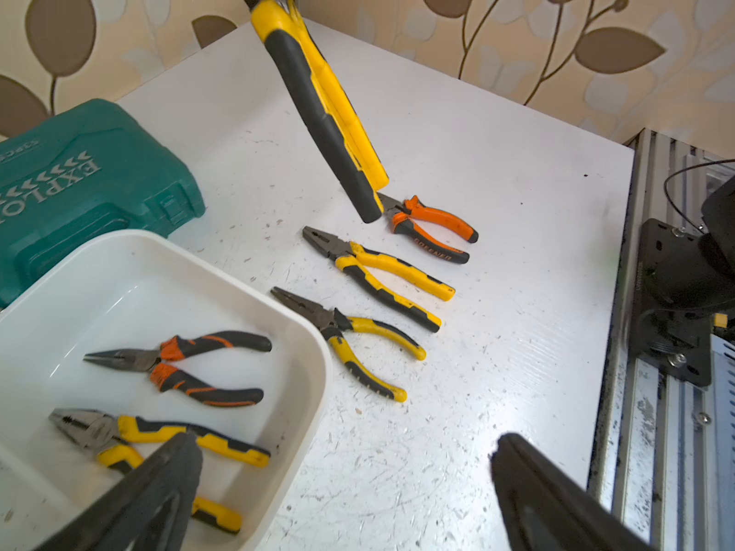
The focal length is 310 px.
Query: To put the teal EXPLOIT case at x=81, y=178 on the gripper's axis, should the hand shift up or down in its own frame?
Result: Up
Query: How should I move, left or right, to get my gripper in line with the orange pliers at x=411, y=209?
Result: Right
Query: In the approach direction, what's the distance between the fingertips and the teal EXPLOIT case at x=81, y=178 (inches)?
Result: 10.0 in
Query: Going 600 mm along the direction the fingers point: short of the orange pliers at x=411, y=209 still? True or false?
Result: False
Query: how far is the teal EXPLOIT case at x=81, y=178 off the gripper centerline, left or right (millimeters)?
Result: Left by 269 mm
